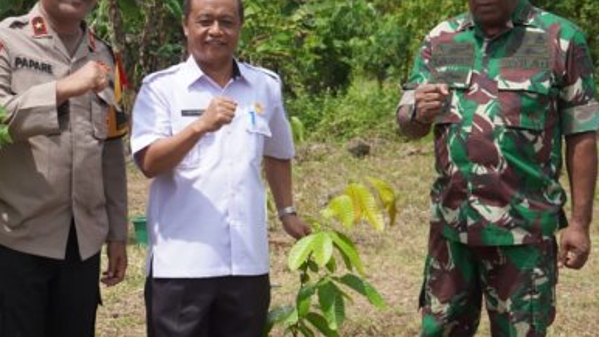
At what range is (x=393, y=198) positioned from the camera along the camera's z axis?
331 cm

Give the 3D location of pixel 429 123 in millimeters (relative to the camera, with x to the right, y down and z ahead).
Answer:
(436, -151, 3270)

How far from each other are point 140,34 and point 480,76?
392 inches

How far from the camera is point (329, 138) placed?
14.7 metres

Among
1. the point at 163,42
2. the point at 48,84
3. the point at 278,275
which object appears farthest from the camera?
the point at 163,42

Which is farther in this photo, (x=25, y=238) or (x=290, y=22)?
(x=290, y=22)

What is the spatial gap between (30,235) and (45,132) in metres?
0.33

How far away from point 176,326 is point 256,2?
9.91 m

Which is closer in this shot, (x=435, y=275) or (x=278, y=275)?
(x=435, y=275)

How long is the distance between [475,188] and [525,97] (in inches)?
13.2

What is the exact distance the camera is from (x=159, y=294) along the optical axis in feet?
10.1

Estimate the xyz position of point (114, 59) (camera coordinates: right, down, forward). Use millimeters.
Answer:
(-623, -365, 3165)

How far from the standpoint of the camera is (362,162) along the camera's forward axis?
1258 centimetres

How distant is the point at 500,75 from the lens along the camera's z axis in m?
3.21

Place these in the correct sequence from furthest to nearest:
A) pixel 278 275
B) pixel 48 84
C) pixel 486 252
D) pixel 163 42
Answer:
pixel 163 42 > pixel 278 275 > pixel 486 252 > pixel 48 84

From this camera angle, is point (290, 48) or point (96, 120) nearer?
point (96, 120)

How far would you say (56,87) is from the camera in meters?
2.73

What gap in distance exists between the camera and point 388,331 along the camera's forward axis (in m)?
5.34

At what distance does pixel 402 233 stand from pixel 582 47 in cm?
544

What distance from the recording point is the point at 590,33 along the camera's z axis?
1687 centimetres

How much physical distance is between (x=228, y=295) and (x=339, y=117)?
1248 cm

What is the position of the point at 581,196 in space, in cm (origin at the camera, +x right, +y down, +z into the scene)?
(94, 10, 326)

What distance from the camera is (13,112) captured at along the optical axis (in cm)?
271
